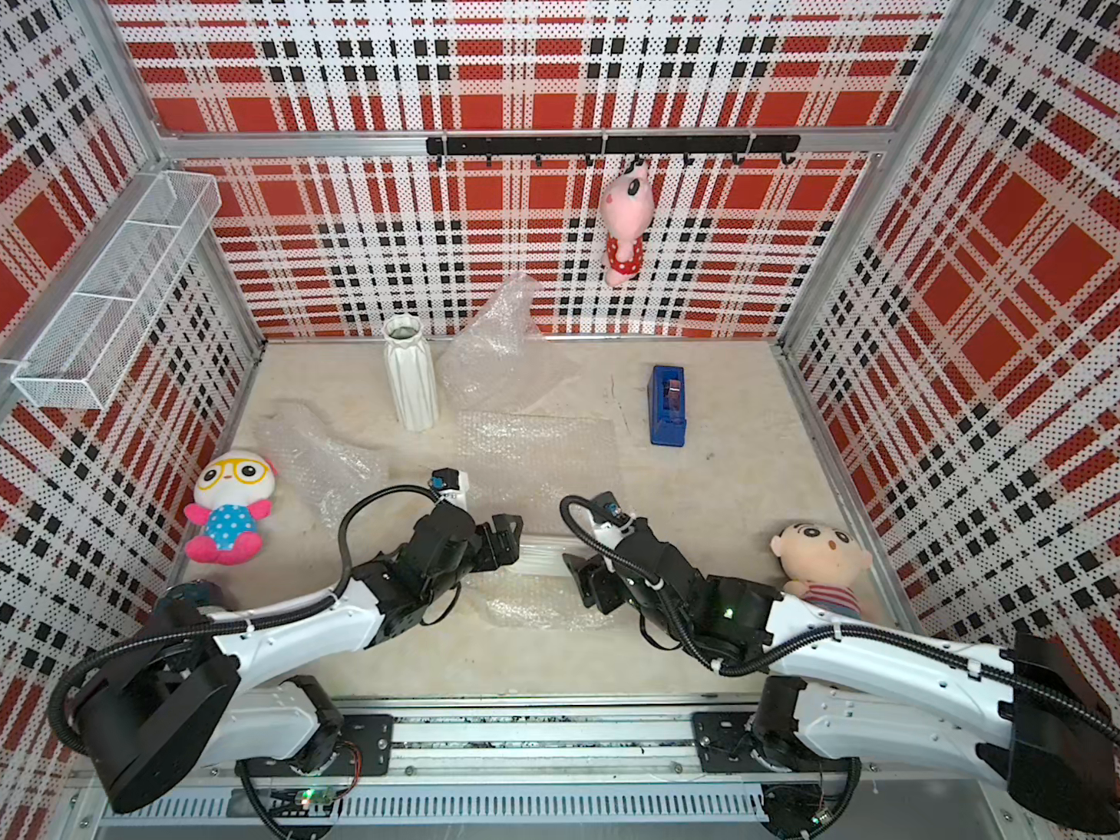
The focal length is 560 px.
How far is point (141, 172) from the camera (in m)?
0.887
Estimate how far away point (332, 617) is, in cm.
54.9
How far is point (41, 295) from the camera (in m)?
0.694
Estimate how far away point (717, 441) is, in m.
1.071
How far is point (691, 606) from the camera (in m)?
0.587
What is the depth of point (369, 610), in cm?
58.4
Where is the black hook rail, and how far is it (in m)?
(490, 146), 0.898 m
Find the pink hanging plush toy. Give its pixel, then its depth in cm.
(626, 204), 91.8 cm
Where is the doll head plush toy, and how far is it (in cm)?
(823, 566), 84.1 cm
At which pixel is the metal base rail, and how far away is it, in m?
(378, 756), 0.737 m
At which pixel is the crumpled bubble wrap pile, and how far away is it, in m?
(502, 361), 1.200 m
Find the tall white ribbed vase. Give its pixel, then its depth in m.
(411, 375), 0.968 m
